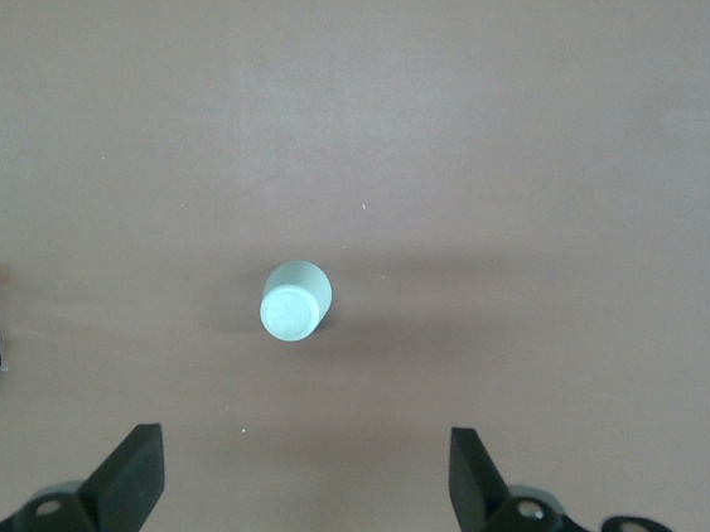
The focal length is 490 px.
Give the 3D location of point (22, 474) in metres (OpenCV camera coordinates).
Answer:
(-0.406, 0.255, 0.582)

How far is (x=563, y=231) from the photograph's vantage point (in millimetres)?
538

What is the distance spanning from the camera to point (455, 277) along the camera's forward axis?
546mm

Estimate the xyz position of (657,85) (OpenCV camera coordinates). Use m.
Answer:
(0.317, -0.190, 0.512)

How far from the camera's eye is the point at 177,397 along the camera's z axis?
56.7cm

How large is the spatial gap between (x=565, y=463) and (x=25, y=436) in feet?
2.13

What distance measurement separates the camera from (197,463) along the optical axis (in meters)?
0.58

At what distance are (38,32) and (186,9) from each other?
0.516ft

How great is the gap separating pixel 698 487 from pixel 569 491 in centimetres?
15.4

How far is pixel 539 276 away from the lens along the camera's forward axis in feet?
1.79

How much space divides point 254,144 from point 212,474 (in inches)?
15.49

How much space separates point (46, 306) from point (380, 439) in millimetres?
416

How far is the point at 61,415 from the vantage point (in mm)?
569

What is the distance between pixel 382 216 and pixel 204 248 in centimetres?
19.9

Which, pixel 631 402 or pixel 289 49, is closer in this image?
pixel 289 49

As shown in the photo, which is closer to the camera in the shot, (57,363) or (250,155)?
(250,155)

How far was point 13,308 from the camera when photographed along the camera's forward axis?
0.55m

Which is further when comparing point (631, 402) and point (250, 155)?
point (631, 402)

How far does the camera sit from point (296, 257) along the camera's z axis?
54.0 cm

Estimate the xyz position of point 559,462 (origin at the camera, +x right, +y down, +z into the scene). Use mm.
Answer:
(244, 234, 587)

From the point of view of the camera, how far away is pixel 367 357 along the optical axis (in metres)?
0.56
